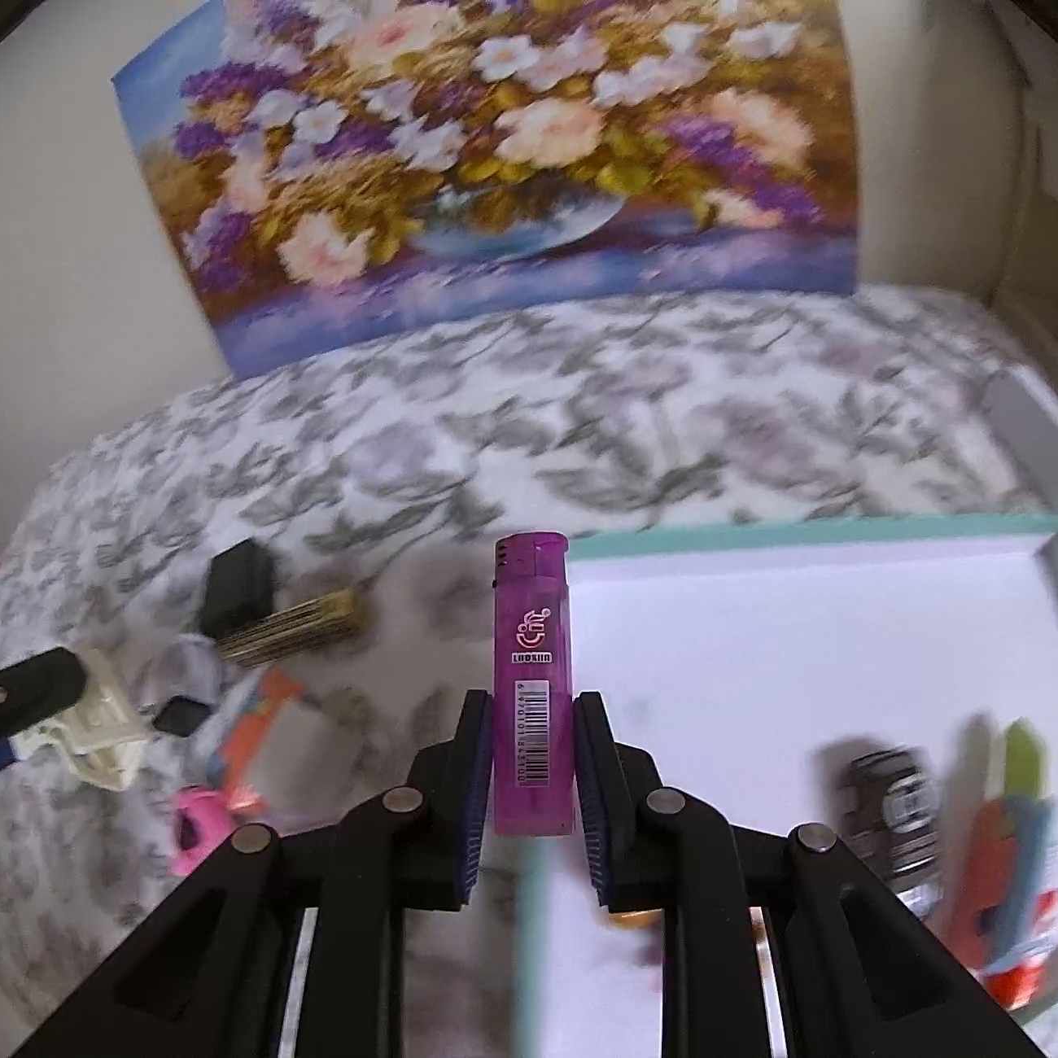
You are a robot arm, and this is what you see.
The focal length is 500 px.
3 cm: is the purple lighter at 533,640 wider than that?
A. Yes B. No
B. No
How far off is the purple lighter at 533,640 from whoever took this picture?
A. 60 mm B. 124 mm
B. 124 mm
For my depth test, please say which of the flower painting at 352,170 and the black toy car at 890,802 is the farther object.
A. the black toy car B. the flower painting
B. the flower painting
